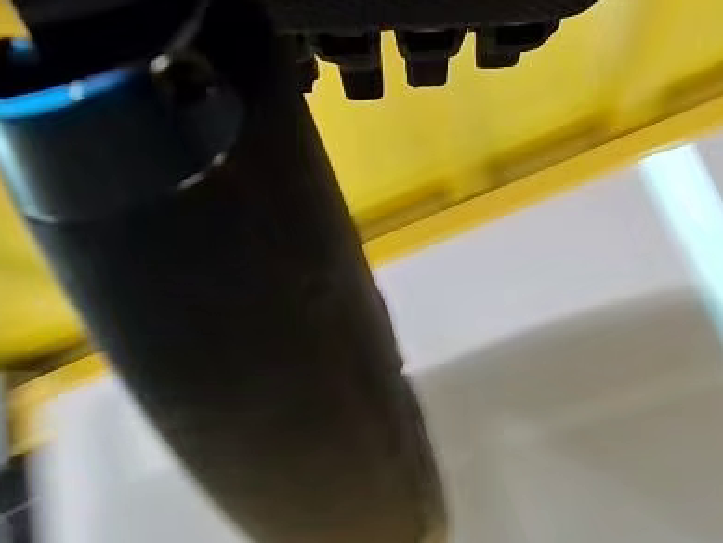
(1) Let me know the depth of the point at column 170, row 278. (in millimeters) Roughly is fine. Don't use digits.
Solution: sixty-three millimetres
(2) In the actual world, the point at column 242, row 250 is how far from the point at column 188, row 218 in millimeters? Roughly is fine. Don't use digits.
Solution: seven millimetres
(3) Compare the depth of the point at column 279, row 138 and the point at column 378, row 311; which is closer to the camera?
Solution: the point at column 279, row 138
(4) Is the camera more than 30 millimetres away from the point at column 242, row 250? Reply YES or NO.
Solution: YES
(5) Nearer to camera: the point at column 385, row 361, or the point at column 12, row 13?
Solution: the point at column 385, row 361
